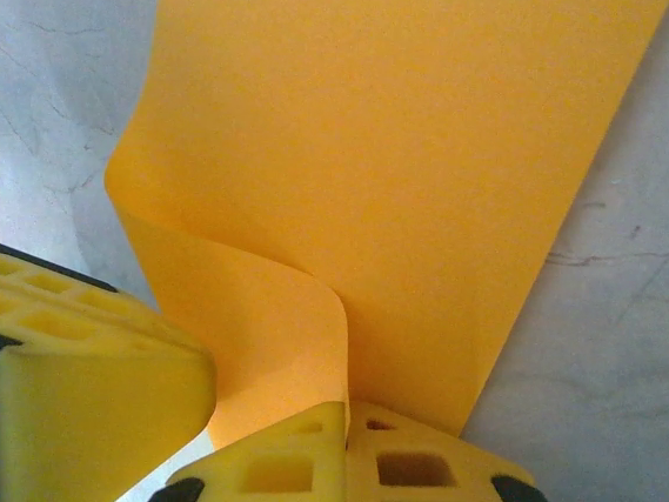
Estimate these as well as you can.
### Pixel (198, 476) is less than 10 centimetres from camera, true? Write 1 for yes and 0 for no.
1

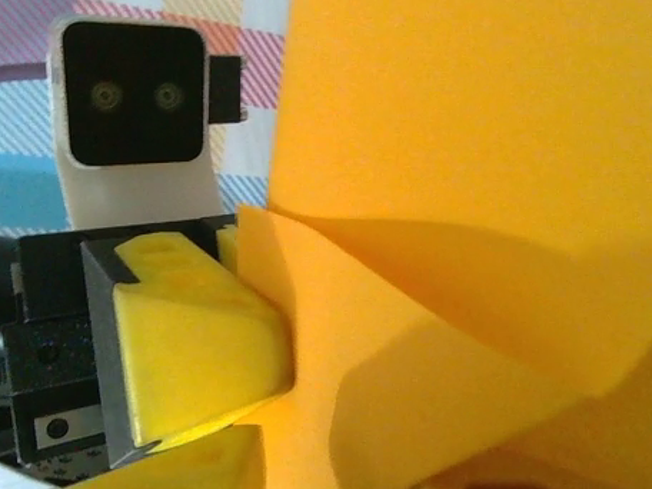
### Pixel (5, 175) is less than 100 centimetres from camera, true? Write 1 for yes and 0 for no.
1

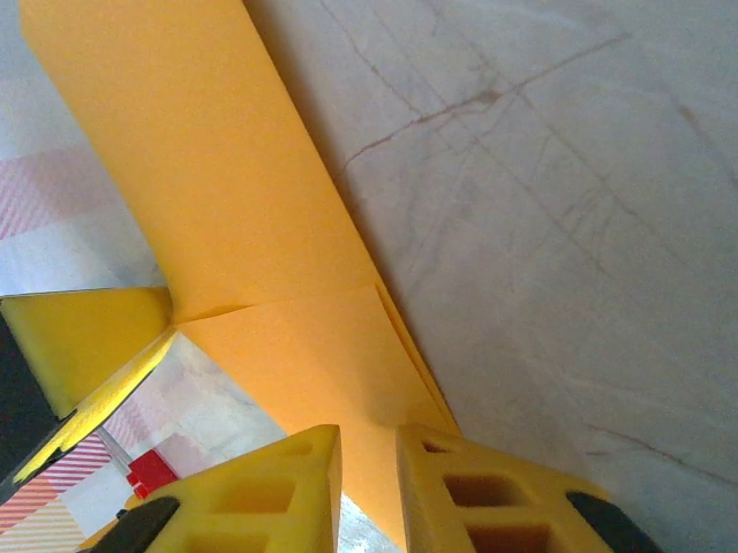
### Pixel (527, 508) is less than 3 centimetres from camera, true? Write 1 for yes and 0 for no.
0

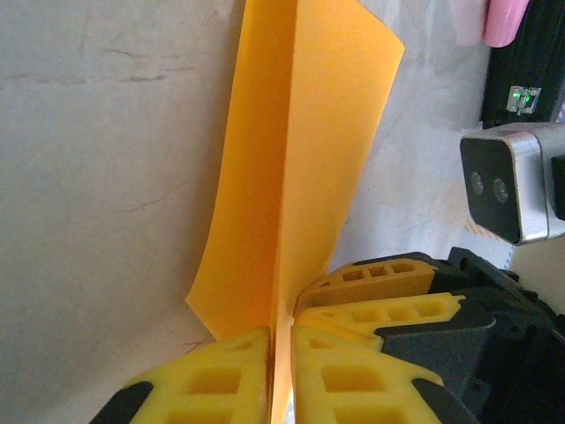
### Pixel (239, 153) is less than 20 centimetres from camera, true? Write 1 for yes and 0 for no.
1

